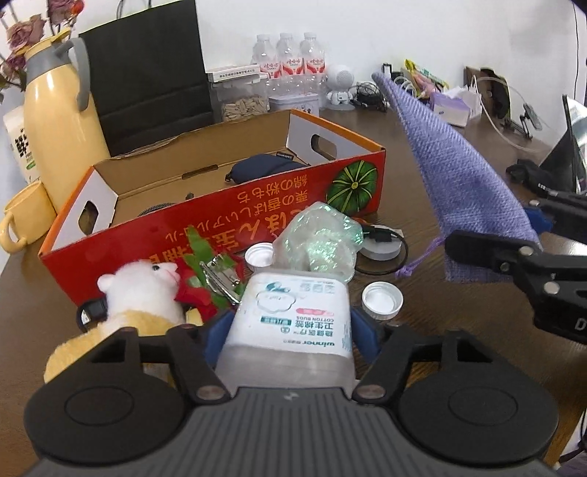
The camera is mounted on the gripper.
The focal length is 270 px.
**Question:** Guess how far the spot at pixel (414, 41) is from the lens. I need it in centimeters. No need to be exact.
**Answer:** Maybe 68 cm.

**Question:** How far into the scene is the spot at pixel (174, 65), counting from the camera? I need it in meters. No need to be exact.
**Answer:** Around 0.42 m.

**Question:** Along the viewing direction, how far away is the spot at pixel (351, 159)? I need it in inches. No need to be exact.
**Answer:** Estimated at 9 in.

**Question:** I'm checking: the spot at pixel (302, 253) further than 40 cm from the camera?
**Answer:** no

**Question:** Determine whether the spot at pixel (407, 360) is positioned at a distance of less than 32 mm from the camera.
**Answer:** no

